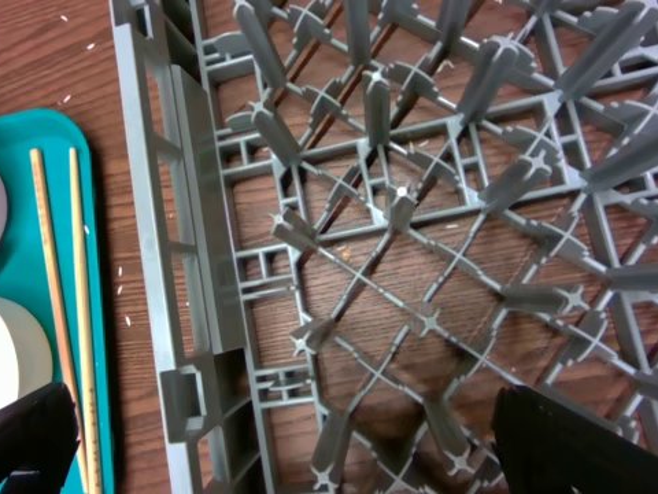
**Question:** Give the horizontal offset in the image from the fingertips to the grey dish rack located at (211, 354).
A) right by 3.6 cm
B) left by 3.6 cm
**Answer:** B

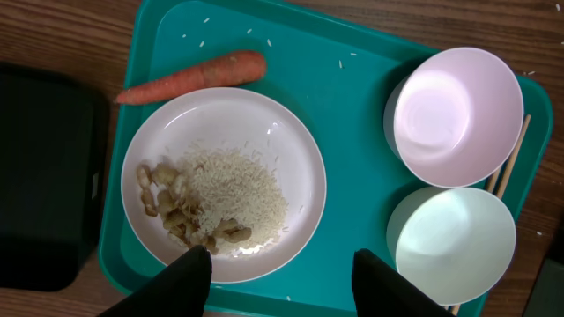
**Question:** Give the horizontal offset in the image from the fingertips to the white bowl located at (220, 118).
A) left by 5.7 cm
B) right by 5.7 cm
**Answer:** A

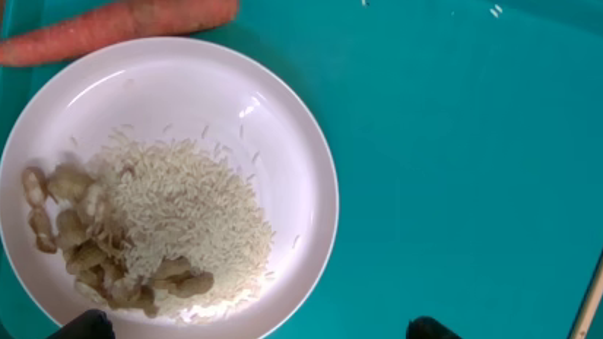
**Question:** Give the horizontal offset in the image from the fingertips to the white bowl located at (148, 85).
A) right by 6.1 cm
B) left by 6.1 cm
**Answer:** B

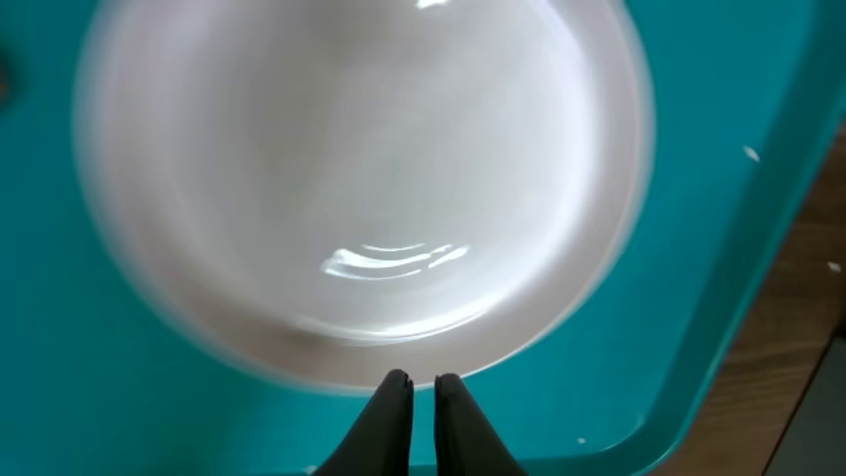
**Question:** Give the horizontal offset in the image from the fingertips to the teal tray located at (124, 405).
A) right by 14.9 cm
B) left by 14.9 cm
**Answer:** B

